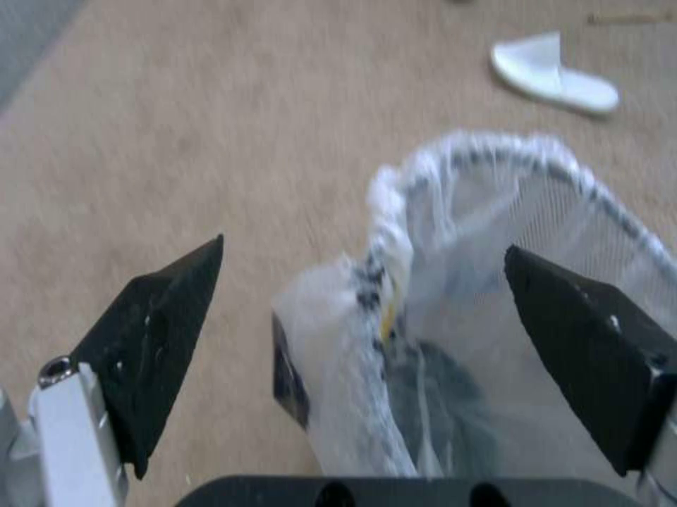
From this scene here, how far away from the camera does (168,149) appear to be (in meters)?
0.54

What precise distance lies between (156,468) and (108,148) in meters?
0.37

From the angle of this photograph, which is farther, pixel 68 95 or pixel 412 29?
pixel 412 29

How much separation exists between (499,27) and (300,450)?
0.75 metres

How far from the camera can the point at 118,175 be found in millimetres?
510

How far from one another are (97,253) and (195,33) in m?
0.37

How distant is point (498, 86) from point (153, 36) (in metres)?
0.65

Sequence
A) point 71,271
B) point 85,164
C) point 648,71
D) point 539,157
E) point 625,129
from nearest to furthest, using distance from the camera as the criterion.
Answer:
point 539,157, point 71,271, point 85,164, point 625,129, point 648,71

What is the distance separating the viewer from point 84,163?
20.17 inches

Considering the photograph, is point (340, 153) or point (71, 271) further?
point (340, 153)

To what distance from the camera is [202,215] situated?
19.60 inches

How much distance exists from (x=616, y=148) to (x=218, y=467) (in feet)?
2.49

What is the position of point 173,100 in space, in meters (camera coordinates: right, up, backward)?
(-0.279, 0.198, -0.576)

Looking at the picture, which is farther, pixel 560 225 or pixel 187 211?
pixel 187 211

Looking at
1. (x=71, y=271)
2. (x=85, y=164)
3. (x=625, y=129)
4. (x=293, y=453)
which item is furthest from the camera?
(x=625, y=129)

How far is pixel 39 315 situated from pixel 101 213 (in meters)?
0.12

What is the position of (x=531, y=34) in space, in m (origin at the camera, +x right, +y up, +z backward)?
(0.413, 0.360, -0.740)

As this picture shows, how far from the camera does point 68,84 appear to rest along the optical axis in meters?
0.57

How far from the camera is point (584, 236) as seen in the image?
0.849 ft

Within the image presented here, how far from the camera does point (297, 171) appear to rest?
543 mm

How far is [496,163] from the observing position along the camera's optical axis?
10.19 inches

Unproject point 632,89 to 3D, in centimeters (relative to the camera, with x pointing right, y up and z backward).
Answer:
(59.4, 25.6, -69.9)

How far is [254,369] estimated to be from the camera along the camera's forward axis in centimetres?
42.2
